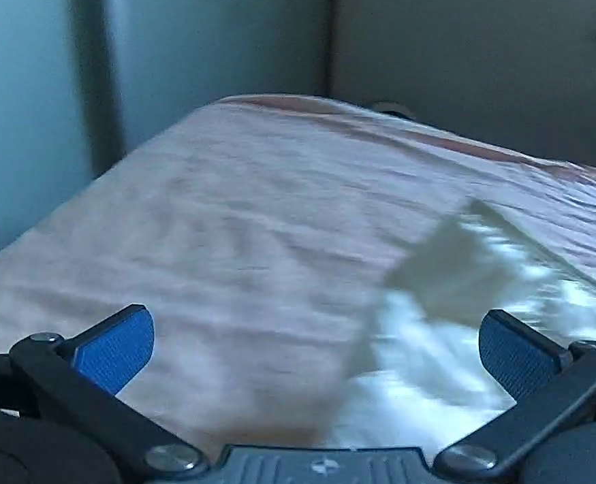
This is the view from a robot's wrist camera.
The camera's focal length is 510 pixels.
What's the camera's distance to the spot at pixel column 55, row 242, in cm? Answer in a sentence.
It's about 33 centimetres away.
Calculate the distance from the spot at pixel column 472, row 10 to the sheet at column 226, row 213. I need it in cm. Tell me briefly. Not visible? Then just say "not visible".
Estimated: 106 centimetres.
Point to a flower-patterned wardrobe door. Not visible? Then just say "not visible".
not visible
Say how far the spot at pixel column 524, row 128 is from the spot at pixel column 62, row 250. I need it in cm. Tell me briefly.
Just about 121 centimetres.
